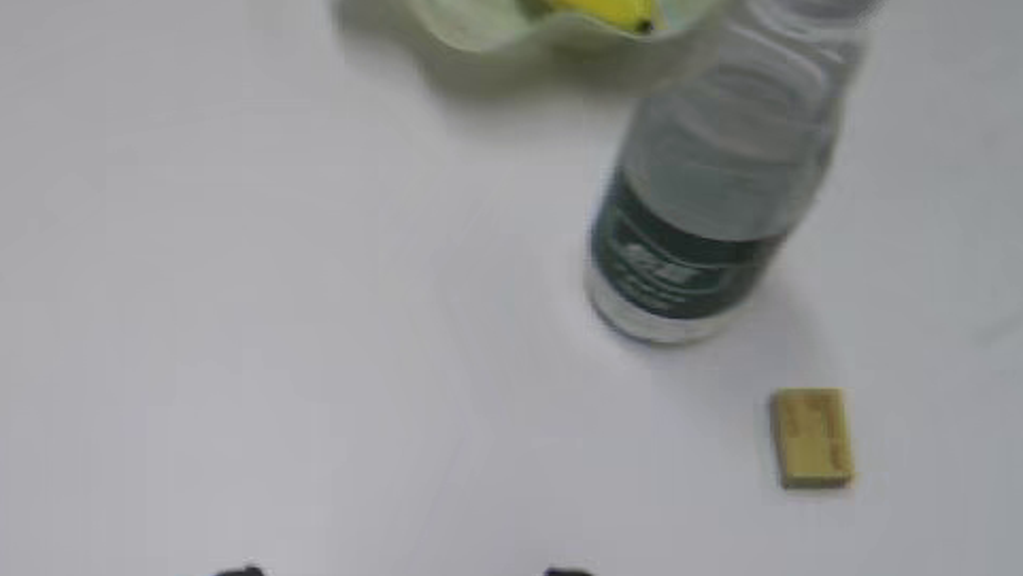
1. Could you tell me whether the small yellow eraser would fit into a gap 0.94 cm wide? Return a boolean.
false
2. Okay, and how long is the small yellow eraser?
3.1 cm
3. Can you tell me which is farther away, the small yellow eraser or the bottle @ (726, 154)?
the small yellow eraser
